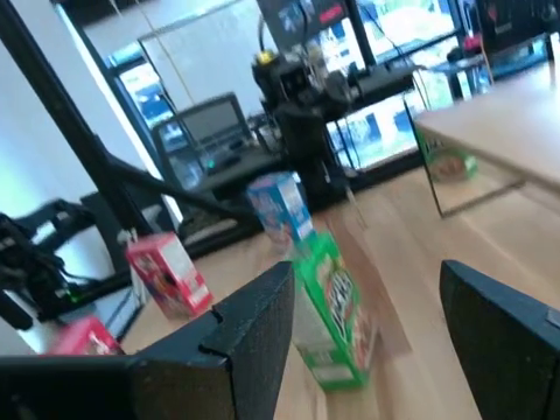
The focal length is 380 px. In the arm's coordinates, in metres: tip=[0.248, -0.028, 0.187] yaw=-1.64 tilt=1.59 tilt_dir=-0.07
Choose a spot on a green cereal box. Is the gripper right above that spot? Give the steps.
Green cereal box: pixel (333, 324)
Going straight down, the gripper lands: below the image
Error right in the image ≈ -0.060 m
Error up in the image ≈ 0.162 m
Image right, in the arm's axes = (cos(yaw), sin(yaw)) = (cos(-1.64), sin(-1.64)) = (-0.069, -0.998)
Image up, in the arm's axes = (-sin(yaw), cos(yaw)) = (0.998, -0.069)
Move = error right × image right + error up × image up = -0.060 × (-0.069, -0.998) + 0.162 × (0.998, -0.069) = (0.166, 0.049) m
New position = tip + move = (0.248, -0.028) + (0.166, 0.049) = (0.414, 0.021) m
Length of the move = √(0.166² + 0.049²) = 0.173 m
Lined up (within 0.02 m)? 0.173 ≥ 0.02, so no
